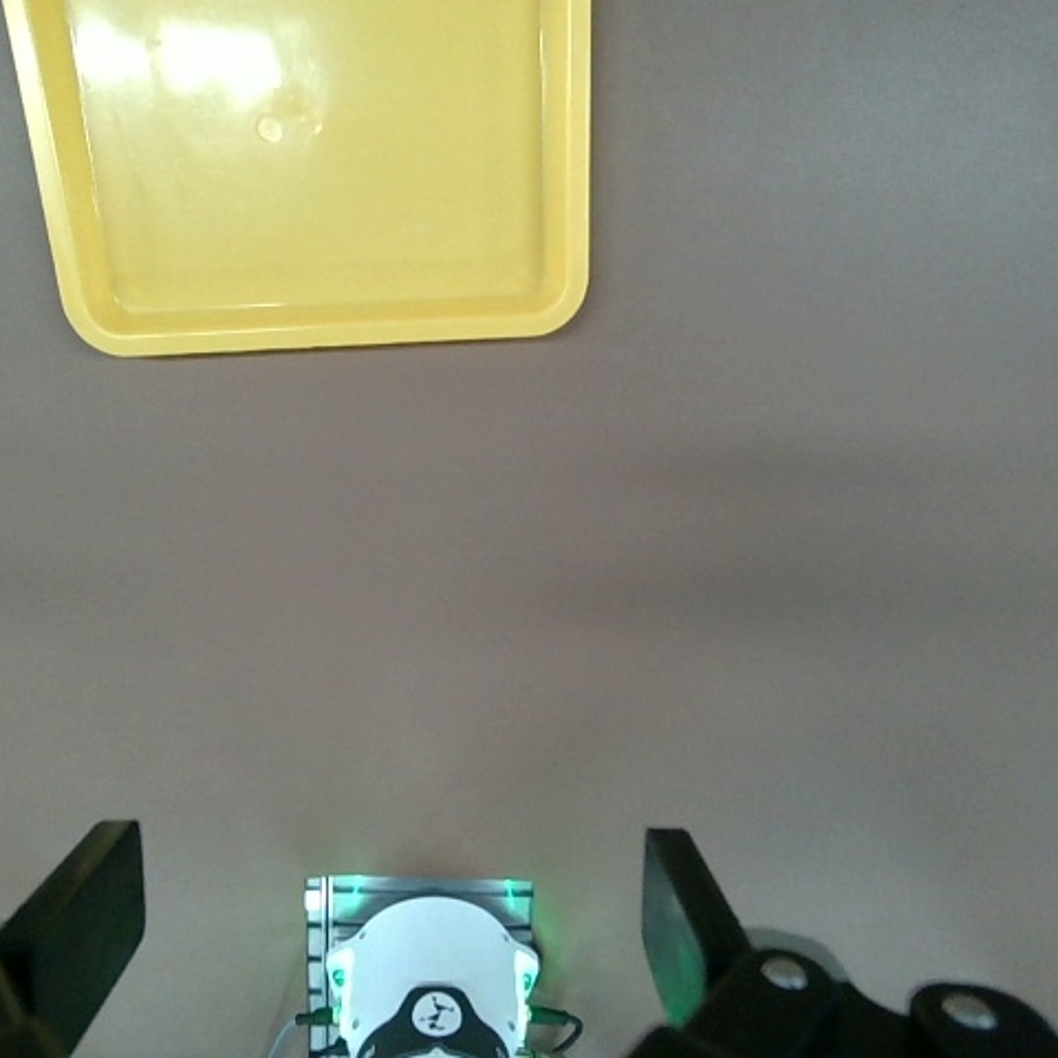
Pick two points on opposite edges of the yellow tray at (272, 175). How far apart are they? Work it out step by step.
True size ~ 33.4 cm
Edges: (38, 177), (587, 177)
Size in the image = 587 - 38 = 549 px
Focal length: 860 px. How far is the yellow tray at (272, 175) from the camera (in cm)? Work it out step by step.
Depth = focal length * true size / size in the image = 860 * 33.4 / 549 = 52.3 cm
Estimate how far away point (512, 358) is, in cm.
58.5
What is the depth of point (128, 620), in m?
0.646
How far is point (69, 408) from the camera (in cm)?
58.9
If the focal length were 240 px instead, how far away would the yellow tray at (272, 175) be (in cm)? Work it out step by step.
Depth = focal length * true size / size in the image = 240 * 33.4 / 549 = 14.6 cm
